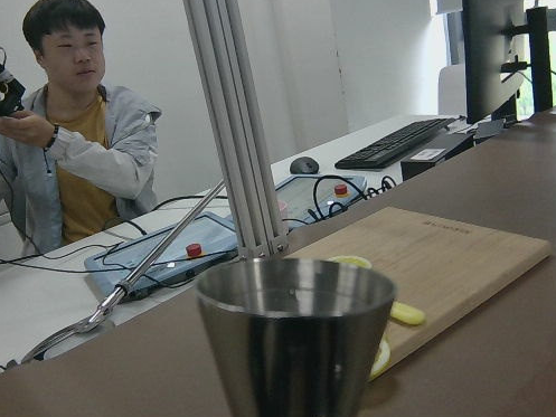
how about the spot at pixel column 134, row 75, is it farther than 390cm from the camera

Nope.

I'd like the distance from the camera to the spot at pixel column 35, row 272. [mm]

I'd estimate 1120mm.

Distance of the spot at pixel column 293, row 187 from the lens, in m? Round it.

1.26m, roughly.

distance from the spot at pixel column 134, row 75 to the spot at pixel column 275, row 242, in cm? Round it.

About 213cm, straight-line.

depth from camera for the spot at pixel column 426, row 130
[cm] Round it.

The camera is 155cm from the spot at pixel column 426, row 130.

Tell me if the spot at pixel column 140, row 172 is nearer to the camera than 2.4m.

Yep.

